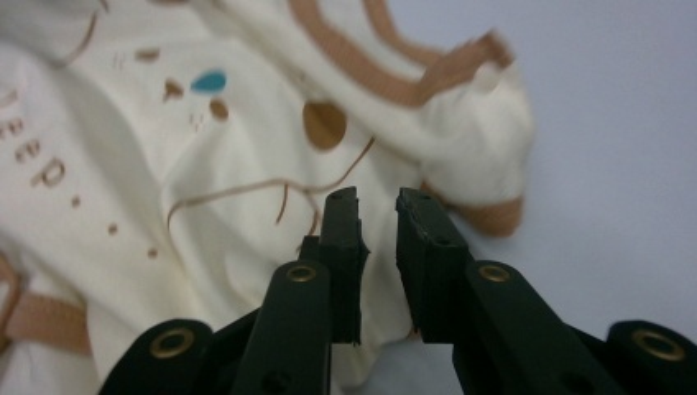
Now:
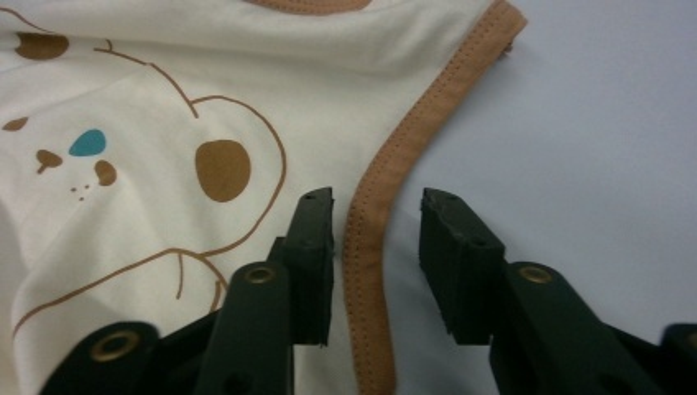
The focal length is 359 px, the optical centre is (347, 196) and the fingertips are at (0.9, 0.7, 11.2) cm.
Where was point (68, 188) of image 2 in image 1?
[186, 118]
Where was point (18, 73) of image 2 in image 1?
[152, 12]
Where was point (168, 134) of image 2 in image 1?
[279, 86]
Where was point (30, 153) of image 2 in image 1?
[159, 81]
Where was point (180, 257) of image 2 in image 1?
[285, 189]
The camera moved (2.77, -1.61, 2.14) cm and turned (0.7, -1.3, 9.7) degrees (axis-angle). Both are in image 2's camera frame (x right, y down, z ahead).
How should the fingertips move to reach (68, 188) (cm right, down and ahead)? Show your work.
Match in image 1: (186, 118)
Lens distortion: small
Corrected for the turn = (186, 118) rotated by (-0.7, 1.3, -9.7) degrees = (186, 151)
Shift in x = 186 - 68 = 118 px
Pixels from centre = 186 - 347 = -161 px
Depth = (focal length * move right - pixels from centre * move ahead) / shift = (359 * 2.77 - (-161) * 2.14) / 118 = (994.43 - (-344.54)) / 118 = 1338.97 / 118 = 11.3 cm
Right of the camera = (x - centre x) * depth / focal length = (68 - 347) * 11.3 / 359 = -8.8 cm
Down from the camera = (y - centre y) * depth / focal length = (188 - 196) * 11.3 / 359 = -0.3 cm
Offset = (right, down, depth) - fingertips = (-8.8, -0.3, 11.3) - (0.9, 0.7, 11.2) = (-9.7, -1.0, 0.1) cm
If I closed now, would that point be between the fingertips? no
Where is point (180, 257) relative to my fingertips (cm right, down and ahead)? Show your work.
Match in image 1: (285, 189)
Lens distortion: small
Corrected for the turn = (285, 189) rotated by (-0.7, 1.3, -9.7) degrees = (293, 203)
Shift in x = 293 - 180 = 113 px
Pixels from centre = 293 - 347 = -54 px
Depth = (focal length * move right - pixels from centre * move ahead) / shift = (359 * 2.77 - (-54) * 2.14) / 113 = (994.43 - (-115.56)) / 113 = 1109.99 / 113 = 9.8 cm
Right of the camera = (x - centre x) * depth / focal length = (180 - 347) * 9.8 / 359 = -4.6 cm
Down from the camera = (y - centre y) * depth / focal length = (257 - 196) * 9.8 / 359 = 1.7 cm
Offset = (right, down, depth) - fingertips = (-4.6, 1.7, 9.8) - (0.9, 0.7, 11.2) = (-5.5, 1.0, -1.4) cm
If I closed now, would that point be between the fingertips? no
